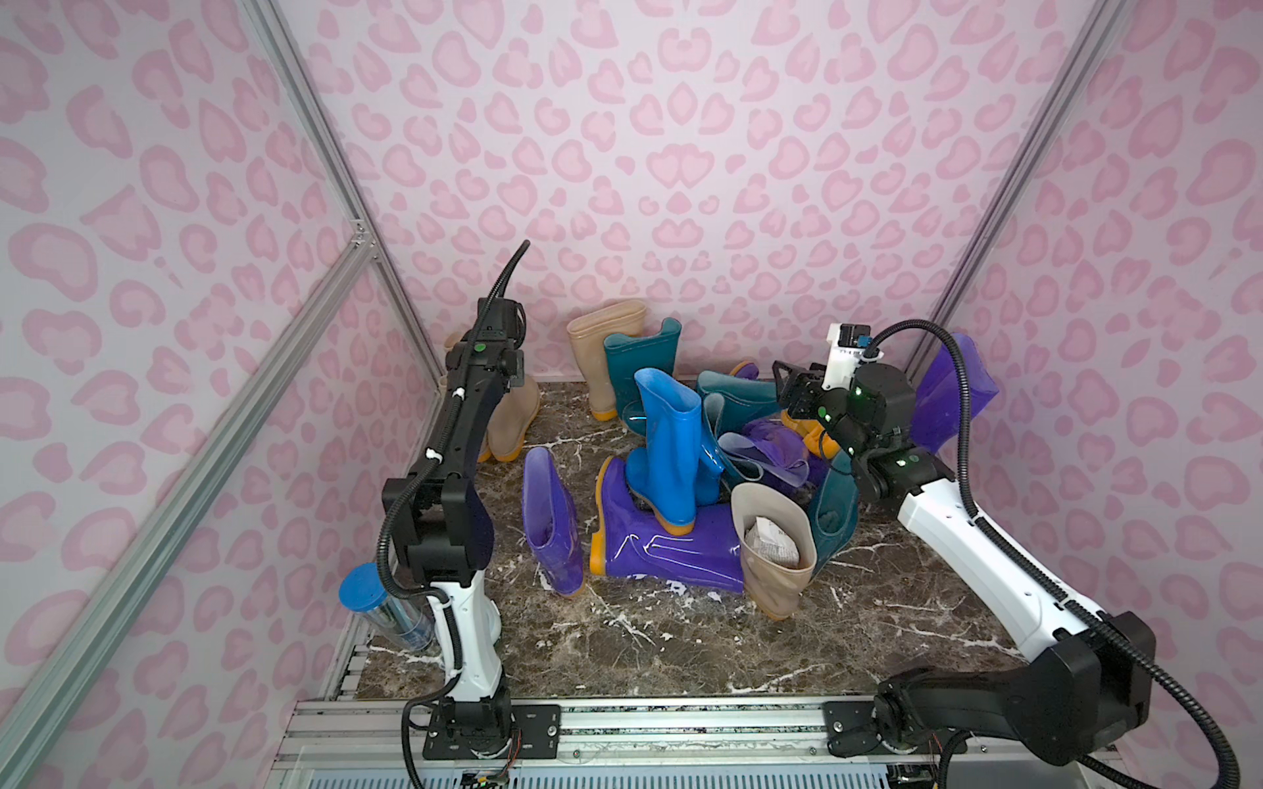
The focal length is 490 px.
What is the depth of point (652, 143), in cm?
86.3
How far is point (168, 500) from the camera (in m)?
0.563
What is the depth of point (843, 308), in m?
1.120
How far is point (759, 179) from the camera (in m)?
0.907
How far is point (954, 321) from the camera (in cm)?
109.3
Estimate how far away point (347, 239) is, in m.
0.916
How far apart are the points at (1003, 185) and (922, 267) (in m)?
0.189
